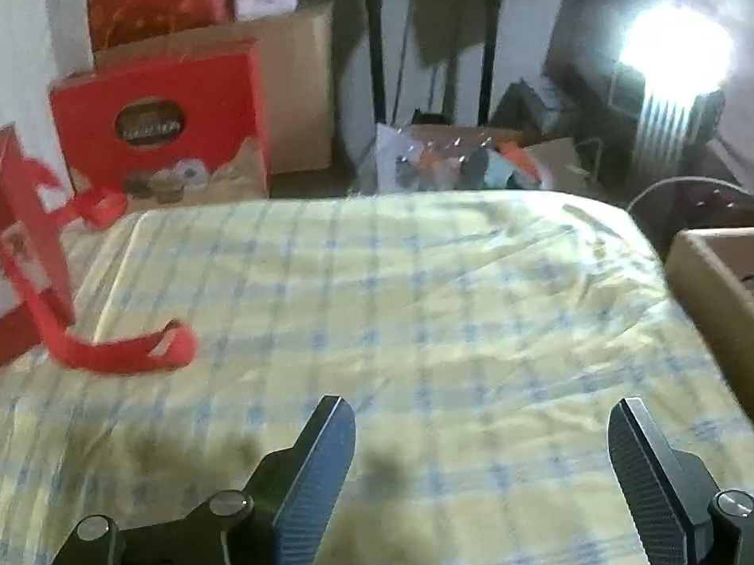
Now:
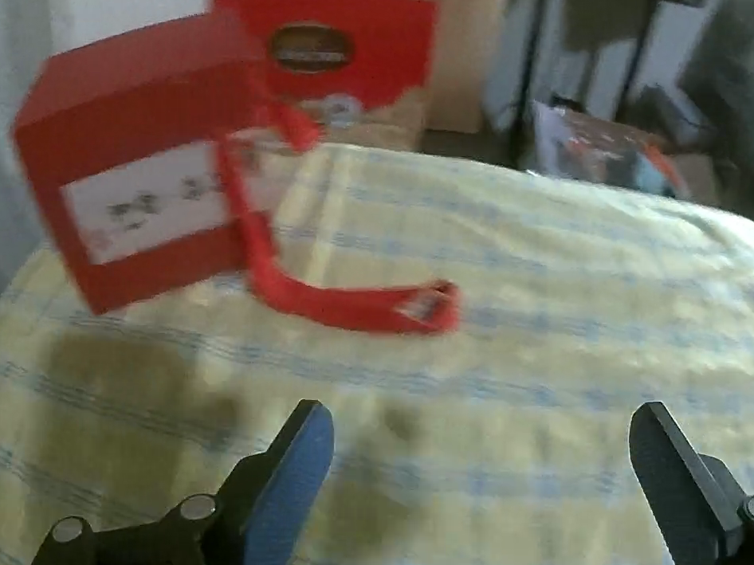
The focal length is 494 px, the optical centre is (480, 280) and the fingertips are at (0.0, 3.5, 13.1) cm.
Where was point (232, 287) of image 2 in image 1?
[44, 354]
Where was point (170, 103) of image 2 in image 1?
out of view
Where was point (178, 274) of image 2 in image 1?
[3, 351]
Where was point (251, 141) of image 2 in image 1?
[19, 233]
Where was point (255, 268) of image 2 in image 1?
[46, 337]
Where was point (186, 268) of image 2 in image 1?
[5, 345]
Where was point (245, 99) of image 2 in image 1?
[6, 201]
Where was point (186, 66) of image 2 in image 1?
out of view
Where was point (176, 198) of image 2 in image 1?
out of view
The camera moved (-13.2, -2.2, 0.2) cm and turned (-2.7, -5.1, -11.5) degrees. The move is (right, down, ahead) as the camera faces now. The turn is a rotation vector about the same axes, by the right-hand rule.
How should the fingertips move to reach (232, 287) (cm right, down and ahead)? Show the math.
In image 1: (44, 354)
Lens distortion: too large to triangulate
Depth ≈ 24.4 cm
Right of the camera ≈ -13.5 cm
Down from the camera ≈ 0.4 cm
Offset = (right, down, depth) − fingertips = (-13.5, 0.4, 24.4) − (0.0, 3.5, 13.1) = (-13.5, -3.1, 11.3) cm
Between the fingers? no
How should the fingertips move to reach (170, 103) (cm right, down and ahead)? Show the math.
In image 1: out of view, so can't triangulate
Depth ≈ 17.3 cm
Right of the camera ≈ -13.5 cm
Down from the camera ≈ -7.7 cm
Offset = (right, down, depth) − fingertips = (-13.5, -7.7, 17.3) − (0.0, 3.5, 13.1) = (-13.5, -11.2, 4.2) cm
Between the fingers? no
